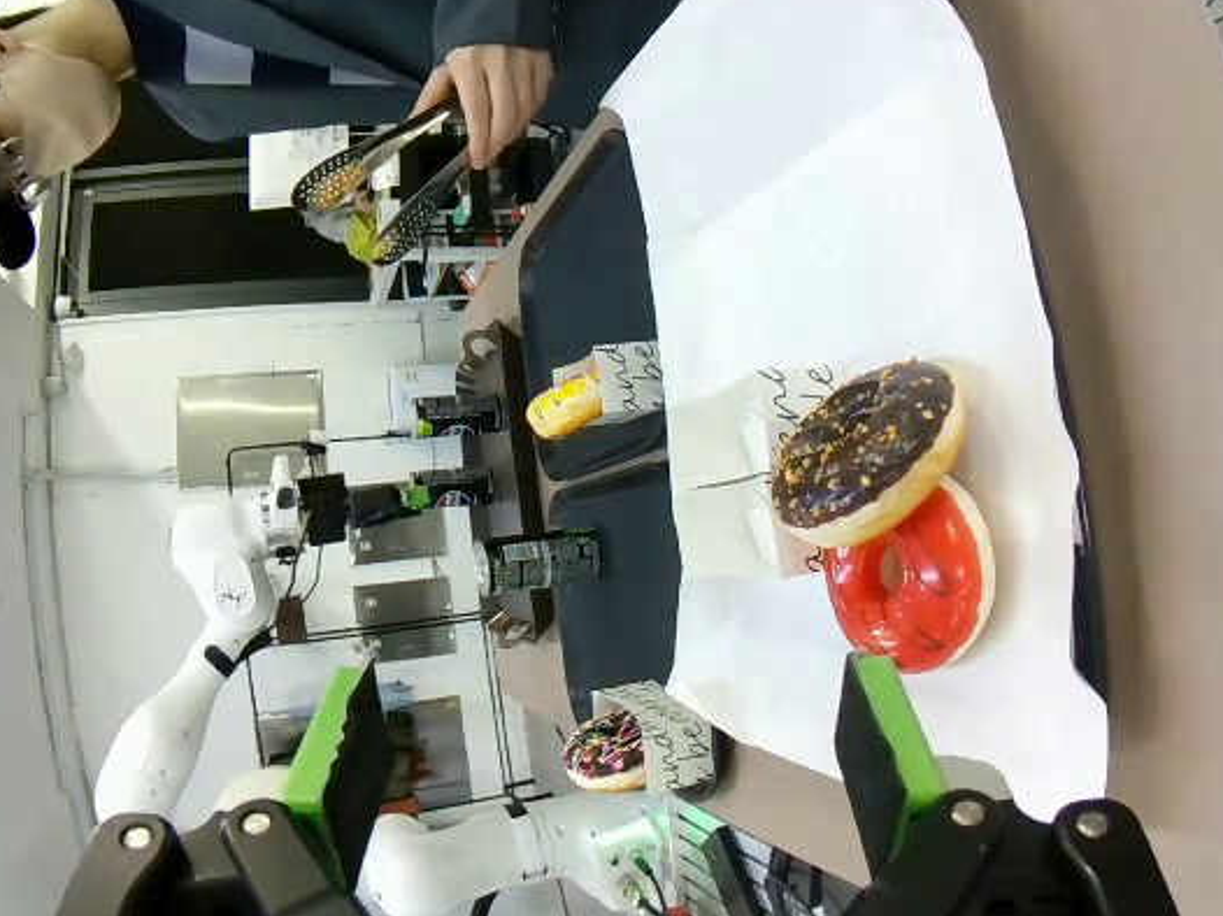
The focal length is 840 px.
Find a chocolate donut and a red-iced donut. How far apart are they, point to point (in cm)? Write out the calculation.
Chocolate donut: pixel (863, 438), depth ≈ 32.1 cm
Red-iced donut: pixel (914, 573), depth ≈ 32.6 cm
Offset in the image plane ≈ 6.1 cm
Depth offset = 32.6 - 32.1 = 0.5 cm
Total distance = √(offset in the image plane² + depth offset²) = √(6.1² + 0.5²) = 6.1 cm
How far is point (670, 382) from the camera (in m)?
0.53
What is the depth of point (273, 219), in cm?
408.5
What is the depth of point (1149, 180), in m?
0.24
